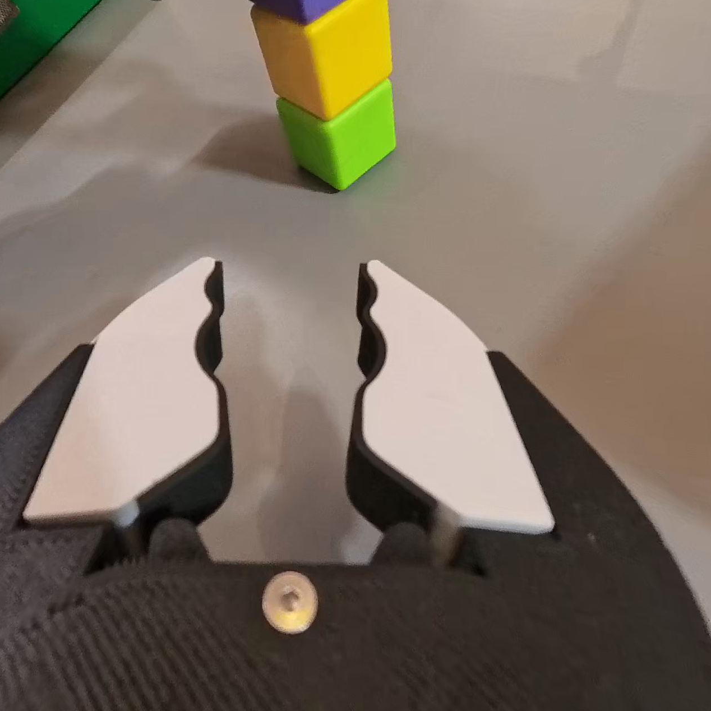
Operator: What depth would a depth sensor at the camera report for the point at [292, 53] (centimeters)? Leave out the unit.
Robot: 16
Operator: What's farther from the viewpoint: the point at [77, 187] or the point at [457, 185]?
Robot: point at [77, 187]
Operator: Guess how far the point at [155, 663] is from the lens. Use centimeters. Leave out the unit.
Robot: 5
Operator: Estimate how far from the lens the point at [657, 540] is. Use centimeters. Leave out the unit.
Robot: 7
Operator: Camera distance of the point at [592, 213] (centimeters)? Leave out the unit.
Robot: 20
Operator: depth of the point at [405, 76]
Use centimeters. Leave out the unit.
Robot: 25
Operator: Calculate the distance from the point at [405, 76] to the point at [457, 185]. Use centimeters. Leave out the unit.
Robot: 9
